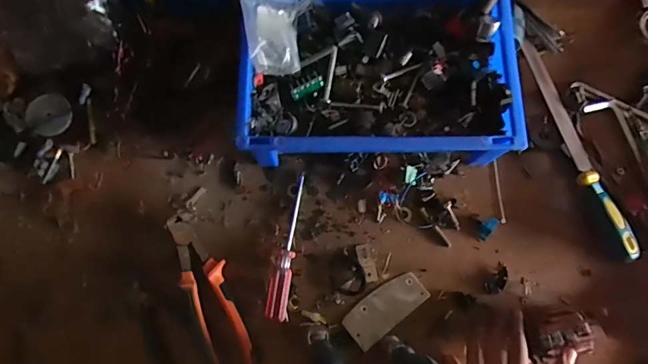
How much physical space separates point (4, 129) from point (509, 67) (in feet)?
1.943

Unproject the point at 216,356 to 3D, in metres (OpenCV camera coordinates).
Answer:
(-0.118, 0.191, 0.468)

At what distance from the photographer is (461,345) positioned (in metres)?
0.483

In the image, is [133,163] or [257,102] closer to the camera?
[257,102]

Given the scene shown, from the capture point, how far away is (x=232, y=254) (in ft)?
1.642

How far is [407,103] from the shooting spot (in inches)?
19.62

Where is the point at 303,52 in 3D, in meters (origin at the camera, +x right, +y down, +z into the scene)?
(-0.026, -0.158, 0.522)

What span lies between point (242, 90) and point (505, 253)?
361 mm

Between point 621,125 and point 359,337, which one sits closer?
point 359,337

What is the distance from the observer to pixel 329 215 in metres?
0.522

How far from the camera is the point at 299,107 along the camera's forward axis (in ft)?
1.637

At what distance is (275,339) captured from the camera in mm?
478

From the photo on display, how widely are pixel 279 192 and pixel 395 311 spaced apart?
0.642 feet

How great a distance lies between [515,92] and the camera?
46.2cm

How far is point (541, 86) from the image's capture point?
0.547m

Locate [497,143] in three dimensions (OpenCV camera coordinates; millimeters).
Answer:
(187, -42, 463)

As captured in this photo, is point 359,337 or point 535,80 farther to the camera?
point 535,80

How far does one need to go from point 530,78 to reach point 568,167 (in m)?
0.124

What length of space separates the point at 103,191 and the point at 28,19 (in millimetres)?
211

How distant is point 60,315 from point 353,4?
49.7 cm

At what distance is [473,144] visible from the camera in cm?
45.6
